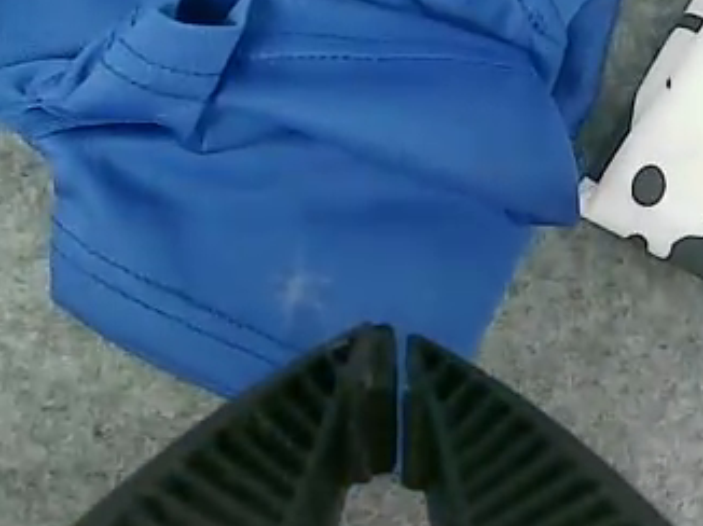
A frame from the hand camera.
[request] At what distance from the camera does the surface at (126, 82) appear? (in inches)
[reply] 9.4 inches
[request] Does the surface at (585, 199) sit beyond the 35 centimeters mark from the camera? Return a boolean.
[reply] False
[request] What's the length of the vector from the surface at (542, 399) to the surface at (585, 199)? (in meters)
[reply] 0.058 meters
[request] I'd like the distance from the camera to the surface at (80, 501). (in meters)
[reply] 0.264 meters
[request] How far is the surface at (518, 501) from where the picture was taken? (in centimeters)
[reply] 10.0 centimeters
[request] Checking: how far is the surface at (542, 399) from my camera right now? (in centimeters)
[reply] 27.2 centimeters
